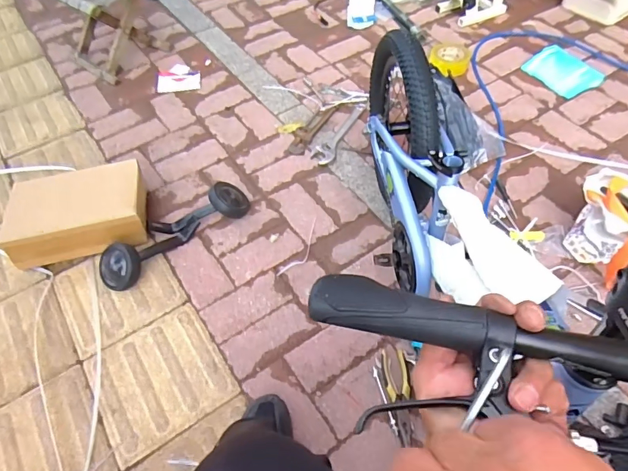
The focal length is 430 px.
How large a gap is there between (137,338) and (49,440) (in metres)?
0.24

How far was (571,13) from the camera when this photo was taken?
1672 mm

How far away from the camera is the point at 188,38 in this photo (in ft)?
5.69

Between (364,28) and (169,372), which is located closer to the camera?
(169,372)

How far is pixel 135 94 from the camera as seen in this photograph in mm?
1507

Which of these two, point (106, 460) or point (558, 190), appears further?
point (558, 190)

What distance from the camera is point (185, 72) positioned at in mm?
1570

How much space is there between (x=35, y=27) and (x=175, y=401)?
1.90 m

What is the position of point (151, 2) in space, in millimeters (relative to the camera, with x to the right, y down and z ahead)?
(-713, -1026, 1906)

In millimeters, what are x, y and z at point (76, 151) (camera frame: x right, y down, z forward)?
(-741, -261, 1352)

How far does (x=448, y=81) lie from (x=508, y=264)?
3.216 feet

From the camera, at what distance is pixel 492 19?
1.71 m

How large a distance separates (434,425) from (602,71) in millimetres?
1571

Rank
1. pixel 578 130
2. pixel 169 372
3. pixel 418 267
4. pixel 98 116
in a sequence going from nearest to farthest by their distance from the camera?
pixel 418 267, pixel 169 372, pixel 578 130, pixel 98 116

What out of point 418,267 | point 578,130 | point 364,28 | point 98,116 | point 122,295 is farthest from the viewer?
point 364,28

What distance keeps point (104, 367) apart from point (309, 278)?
0.48m

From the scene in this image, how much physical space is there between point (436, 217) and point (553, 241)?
45.0 cm

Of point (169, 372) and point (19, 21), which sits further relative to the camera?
point (19, 21)

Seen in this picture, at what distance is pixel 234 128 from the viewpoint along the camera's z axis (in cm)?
137.6

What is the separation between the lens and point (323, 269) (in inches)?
40.92

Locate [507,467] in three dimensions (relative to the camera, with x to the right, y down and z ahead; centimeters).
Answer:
(7.6, 9.1, 16.9)

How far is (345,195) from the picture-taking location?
1.18 m

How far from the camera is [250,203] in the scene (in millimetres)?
1168
